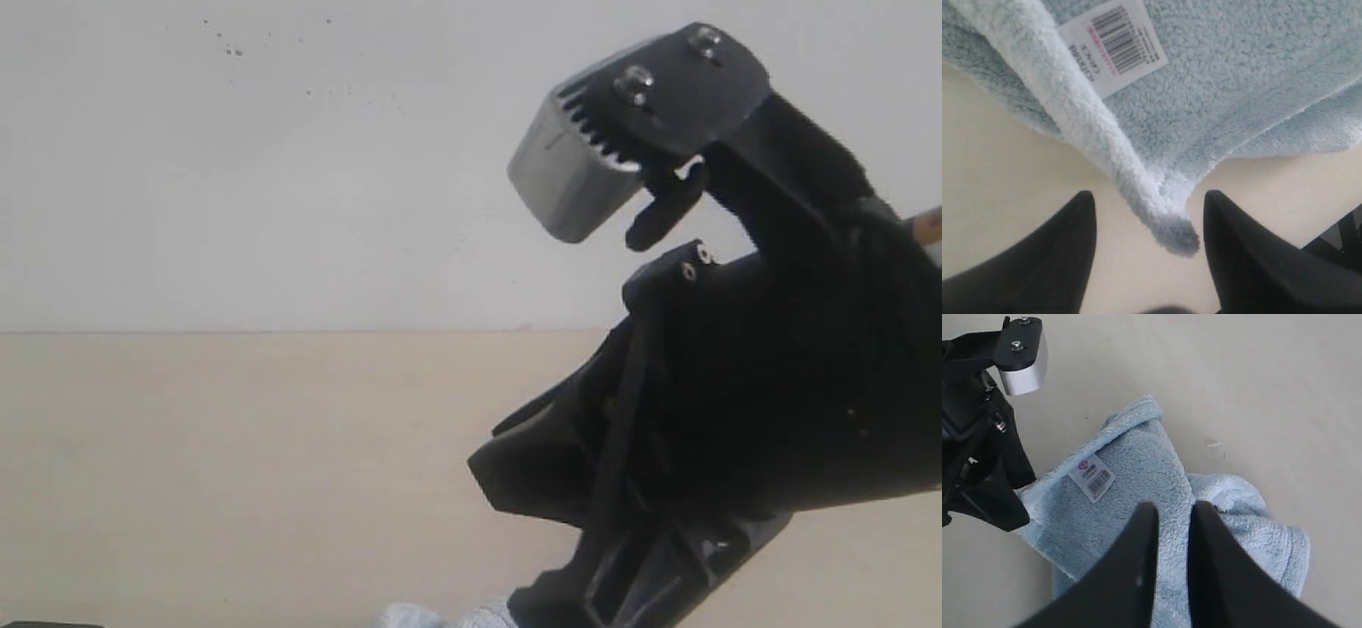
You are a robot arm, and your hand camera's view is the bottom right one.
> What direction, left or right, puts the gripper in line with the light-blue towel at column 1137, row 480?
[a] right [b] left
b
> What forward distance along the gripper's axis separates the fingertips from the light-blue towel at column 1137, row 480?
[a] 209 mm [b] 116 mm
a
